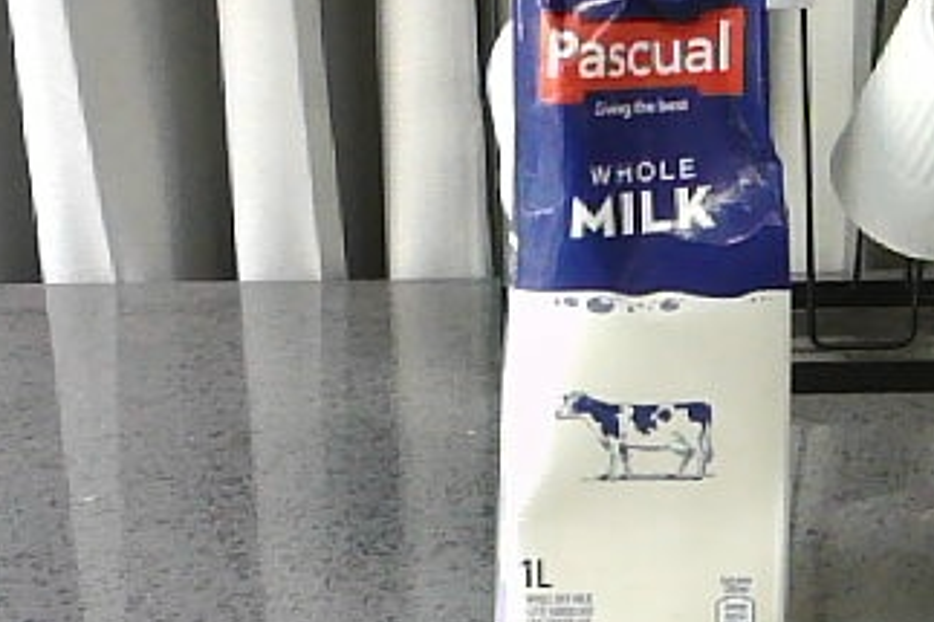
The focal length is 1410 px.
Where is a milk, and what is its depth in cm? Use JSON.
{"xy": [649, 279], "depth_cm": 33.1}
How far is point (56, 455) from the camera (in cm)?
53.4
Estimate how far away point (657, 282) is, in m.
0.331
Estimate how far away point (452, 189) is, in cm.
75.0
